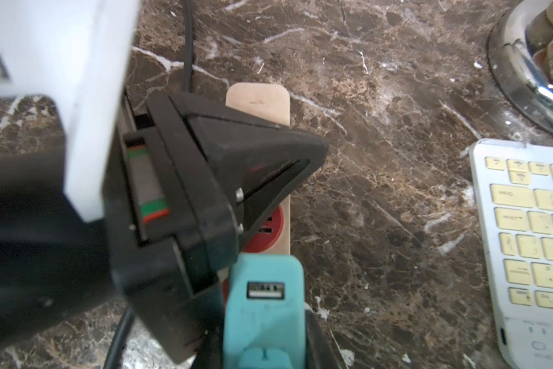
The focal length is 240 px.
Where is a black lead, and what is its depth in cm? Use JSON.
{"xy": [186, 35], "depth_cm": 21.8}
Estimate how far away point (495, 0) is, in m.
0.239
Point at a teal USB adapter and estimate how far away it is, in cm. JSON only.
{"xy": [264, 302], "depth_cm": 7.4}
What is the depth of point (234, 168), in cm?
8.3
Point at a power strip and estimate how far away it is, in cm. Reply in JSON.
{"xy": [256, 101], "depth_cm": 16.4}
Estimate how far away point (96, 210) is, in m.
0.059
